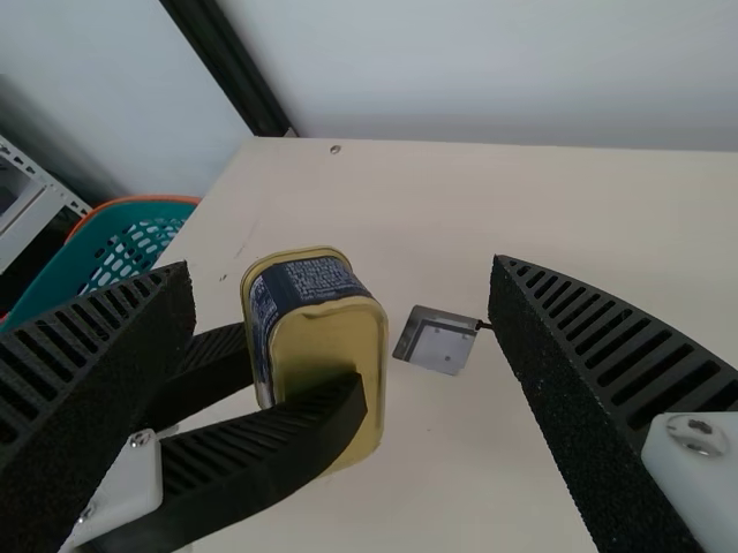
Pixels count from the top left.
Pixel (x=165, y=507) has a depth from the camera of 13 cm.
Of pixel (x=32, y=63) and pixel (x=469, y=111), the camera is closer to pixel (x=469, y=111).
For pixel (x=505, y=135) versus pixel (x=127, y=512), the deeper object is pixel (x=505, y=135).
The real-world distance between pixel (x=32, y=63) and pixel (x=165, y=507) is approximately 105 cm.
